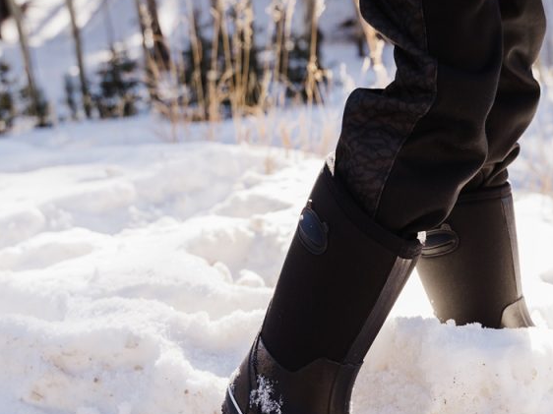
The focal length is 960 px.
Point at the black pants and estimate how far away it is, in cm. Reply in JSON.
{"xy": [446, 65], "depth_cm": 77.6}
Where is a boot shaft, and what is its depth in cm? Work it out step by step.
Position in the image: (476, 264)
Edges: (475, 193), (476, 323)
Size in pixels = sqrt((476 - 475)**2 + (323 - 193)**2) = 130 px
Actual size ~ 13.2 cm
Distance from the camera = focal length * actual size / size in pixels = 960 * 13.2 / 130 = 97.5 cm
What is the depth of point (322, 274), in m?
0.819
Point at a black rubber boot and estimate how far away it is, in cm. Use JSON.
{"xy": [322, 373], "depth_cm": 83.4}
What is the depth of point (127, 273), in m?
1.129
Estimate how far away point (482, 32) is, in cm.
78.8
